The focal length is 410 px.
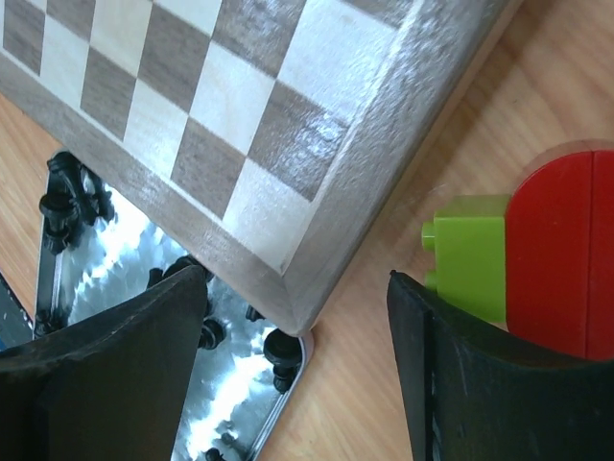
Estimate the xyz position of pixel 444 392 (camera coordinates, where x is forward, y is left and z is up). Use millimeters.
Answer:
(85, -29, -34)

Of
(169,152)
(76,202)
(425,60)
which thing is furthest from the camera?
(76,202)

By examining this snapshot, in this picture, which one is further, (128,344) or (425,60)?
(425,60)

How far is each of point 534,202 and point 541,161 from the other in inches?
1.29

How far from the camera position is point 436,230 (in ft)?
0.374

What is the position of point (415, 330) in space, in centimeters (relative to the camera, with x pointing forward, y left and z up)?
(10.7, -2.9, -2.6)

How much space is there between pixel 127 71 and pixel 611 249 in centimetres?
17.8

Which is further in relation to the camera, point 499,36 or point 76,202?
point 76,202

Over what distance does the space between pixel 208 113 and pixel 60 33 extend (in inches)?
3.56

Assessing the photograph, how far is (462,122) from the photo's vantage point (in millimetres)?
136

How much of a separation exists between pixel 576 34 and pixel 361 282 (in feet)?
0.362

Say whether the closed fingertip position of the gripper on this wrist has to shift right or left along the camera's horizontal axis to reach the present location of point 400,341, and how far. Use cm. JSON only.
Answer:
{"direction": "right", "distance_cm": 3.3}

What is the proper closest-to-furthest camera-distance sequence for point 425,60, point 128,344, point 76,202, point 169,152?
point 128,344, point 425,60, point 169,152, point 76,202

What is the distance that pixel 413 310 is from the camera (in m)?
0.109

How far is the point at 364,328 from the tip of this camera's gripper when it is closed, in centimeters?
4.7

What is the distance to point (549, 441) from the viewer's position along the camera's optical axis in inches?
2.12

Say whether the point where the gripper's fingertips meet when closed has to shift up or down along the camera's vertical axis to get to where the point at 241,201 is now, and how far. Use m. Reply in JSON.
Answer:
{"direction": "up", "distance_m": 0.028}

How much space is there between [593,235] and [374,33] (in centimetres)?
7.9

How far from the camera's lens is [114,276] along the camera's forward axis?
249 mm

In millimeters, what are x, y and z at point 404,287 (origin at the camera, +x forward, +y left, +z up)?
(122, -29, -17)

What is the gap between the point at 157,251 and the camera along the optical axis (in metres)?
0.225

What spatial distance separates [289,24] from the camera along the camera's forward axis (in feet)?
0.425

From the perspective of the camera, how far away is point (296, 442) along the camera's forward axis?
216mm

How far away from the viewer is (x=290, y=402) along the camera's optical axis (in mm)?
210

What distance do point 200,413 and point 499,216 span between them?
212 mm

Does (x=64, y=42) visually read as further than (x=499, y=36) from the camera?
Yes

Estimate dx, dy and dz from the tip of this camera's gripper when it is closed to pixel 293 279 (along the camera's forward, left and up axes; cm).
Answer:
(0.7, 0.1, -0.2)
